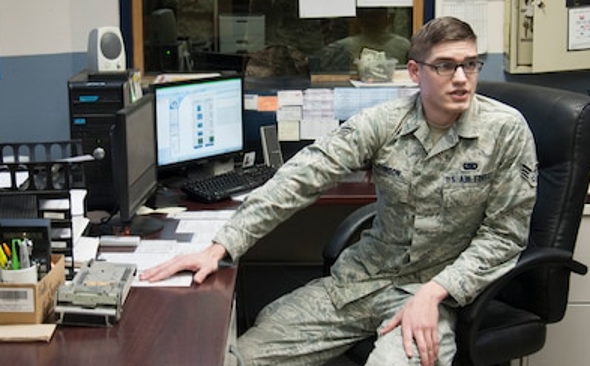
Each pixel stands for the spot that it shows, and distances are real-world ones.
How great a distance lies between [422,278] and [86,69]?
164 cm

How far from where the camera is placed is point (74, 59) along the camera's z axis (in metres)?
3.80

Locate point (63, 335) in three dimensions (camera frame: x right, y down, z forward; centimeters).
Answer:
(-45, 30, 205)

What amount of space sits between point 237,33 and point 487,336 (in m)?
1.73

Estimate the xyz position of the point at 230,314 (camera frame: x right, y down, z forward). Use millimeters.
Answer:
(-137, 279, 2255)

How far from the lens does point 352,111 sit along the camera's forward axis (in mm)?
3769

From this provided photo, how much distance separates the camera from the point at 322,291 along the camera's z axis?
2.86m

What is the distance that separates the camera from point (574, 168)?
8.92 feet

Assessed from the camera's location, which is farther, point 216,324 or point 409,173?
point 409,173

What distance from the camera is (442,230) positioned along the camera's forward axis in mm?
2711

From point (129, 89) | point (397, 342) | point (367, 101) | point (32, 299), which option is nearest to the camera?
point (32, 299)

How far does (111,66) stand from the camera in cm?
347

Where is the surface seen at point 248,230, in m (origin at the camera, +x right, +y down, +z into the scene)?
(-0.11, 0.12, 2.61)

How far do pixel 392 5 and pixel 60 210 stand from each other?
189cm

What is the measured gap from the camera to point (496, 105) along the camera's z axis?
274 centimetres

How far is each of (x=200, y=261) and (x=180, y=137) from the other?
40.3 inches

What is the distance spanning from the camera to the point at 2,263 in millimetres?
2072

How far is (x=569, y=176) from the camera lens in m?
2.73

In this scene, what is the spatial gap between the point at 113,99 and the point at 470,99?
1.05 metres

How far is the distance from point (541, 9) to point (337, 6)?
0.72m

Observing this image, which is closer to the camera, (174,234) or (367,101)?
(174,234)

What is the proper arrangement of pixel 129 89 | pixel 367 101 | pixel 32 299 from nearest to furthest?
pixel 32 299
pixel 129 89
pixel 367 101
